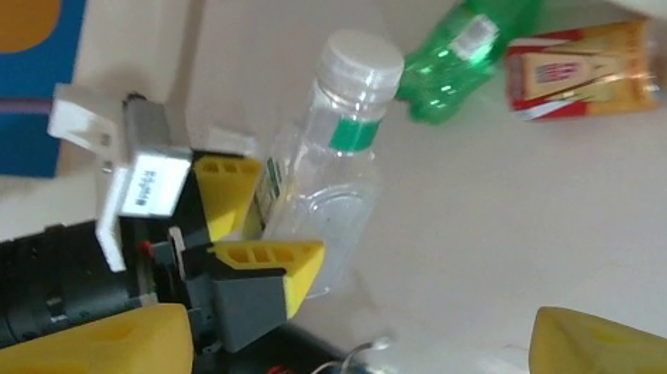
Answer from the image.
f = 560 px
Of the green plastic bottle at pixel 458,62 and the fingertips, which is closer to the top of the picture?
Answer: the green plastic bottle at pixel 458,62
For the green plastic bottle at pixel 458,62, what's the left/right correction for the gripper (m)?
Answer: right by 0.073
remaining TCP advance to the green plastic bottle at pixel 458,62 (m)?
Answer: 0.323
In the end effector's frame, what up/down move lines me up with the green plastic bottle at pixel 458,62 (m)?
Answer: down by 0.065
